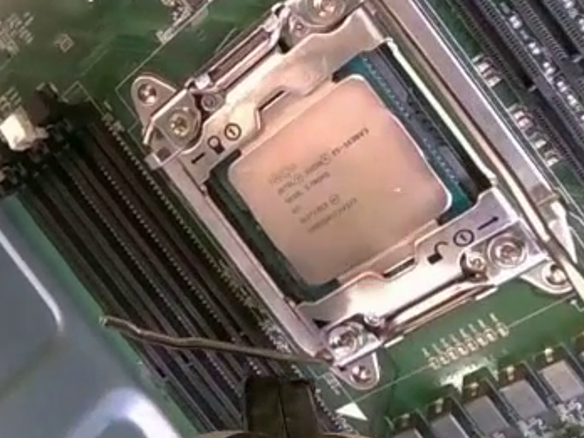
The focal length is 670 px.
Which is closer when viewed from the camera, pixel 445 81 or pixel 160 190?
pixel 445 81

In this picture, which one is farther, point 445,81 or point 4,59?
point 4,59

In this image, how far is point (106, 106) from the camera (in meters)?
0.175

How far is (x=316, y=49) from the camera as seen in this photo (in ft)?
0.491

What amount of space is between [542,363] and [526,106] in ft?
0.200

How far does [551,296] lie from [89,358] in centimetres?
12.7

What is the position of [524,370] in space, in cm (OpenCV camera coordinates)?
(5.6, 3.6, 16.7)

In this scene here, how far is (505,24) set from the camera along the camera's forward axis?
144 mm

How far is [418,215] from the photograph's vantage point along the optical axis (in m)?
0.157

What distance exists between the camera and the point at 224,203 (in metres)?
0.171

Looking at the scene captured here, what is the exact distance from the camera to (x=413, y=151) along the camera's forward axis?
15.3cm

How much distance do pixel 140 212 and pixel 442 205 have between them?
80 mm

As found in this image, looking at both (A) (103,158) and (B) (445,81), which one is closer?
(B) (445,81)

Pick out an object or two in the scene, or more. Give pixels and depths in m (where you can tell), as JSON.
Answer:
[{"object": "thin wire locking lever", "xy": [190, 343]}, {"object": "cpu cover", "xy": [267, 88], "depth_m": 0.155}]

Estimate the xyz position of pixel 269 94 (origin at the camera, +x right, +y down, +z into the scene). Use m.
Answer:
(-0.006, -0.029, 0.156)

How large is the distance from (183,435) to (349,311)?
7.4 cm

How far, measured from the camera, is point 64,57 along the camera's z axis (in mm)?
174

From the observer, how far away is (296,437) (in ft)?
0.425
